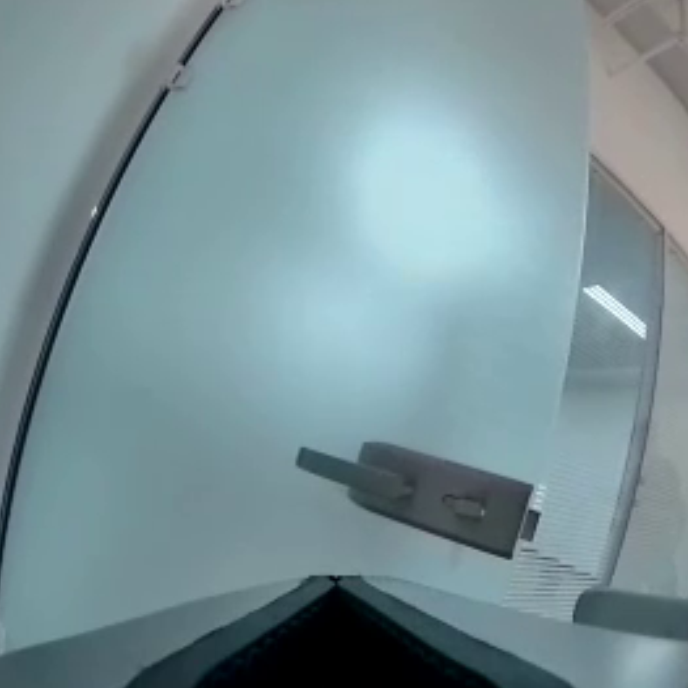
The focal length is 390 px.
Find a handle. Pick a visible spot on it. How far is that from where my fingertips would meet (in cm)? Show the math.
Where the fingertips would meet: at (352, 564), depth ~ 11.0 cm
Handle: at (419, 487), depth ~ 37.7 cm
Forward = object depth - fingertip depth = 37.7 - 11.0 = 26.7 cm
Right of the fingertips ~ 8.5 cm
Down from the fingertips ~ 5.0 cm
Distance = sqrt(forward**2 + right**2 + down**2) = sqrt(26.7**2 + 8.5**2 + 5.0**2) = 28.5 cm
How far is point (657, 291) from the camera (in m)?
1.36
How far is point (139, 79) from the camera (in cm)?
70.0
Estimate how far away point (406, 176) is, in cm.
46.6
